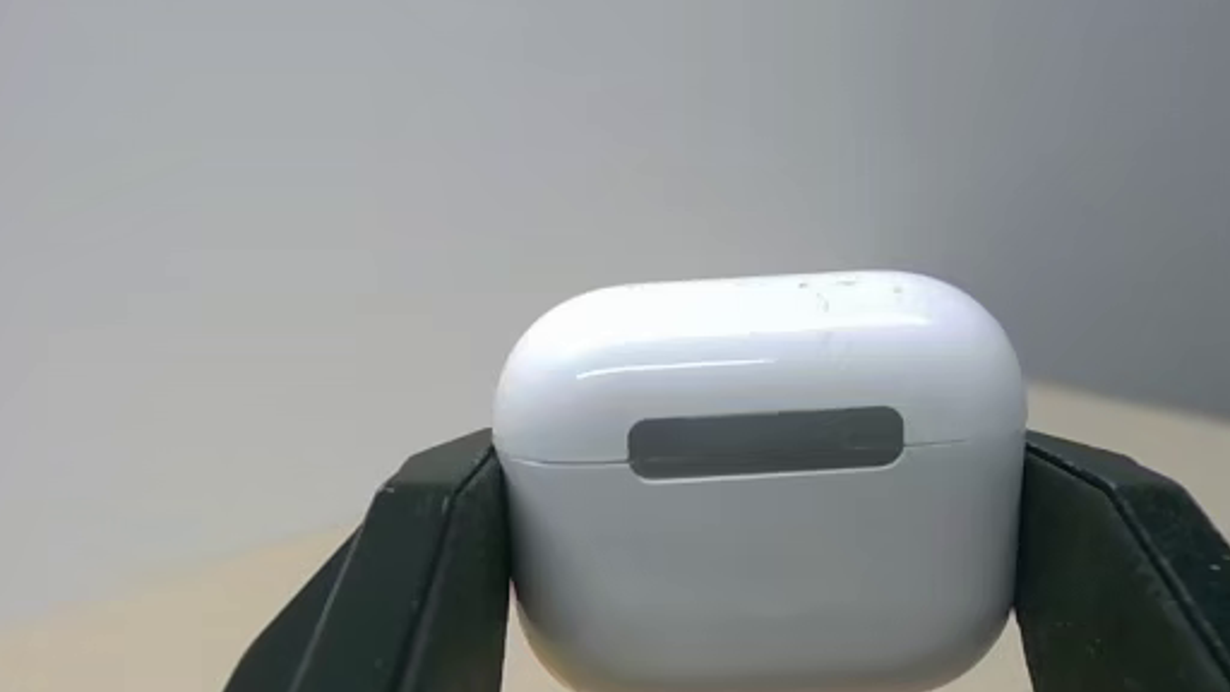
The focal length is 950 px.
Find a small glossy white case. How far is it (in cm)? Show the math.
Location: (762, 469)
Endpoints: (511, 504), (1019, 477)
Size in pixels = sqrt((1019 - 511)**2 + (504 - 477)**2) = 509 px
Physical size ~ 4.7 cm
Distance = focal length * physical size / size in pixels = 950 * 4.7 / 509 = 8.8 cm
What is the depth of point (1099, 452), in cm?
8.8
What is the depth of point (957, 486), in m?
0.085
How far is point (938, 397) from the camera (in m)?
0.083
